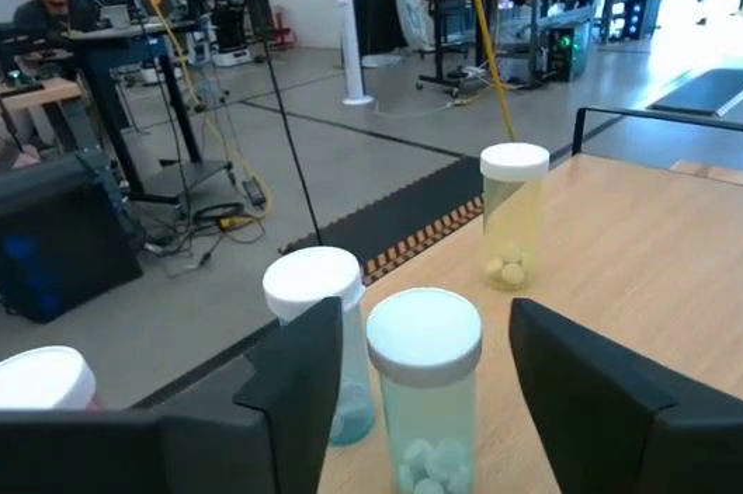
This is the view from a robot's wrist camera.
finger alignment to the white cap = left by 87 millimeters; down by 5 millimeters
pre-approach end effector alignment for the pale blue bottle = left by 1 millimeter; down by 6 millimeters
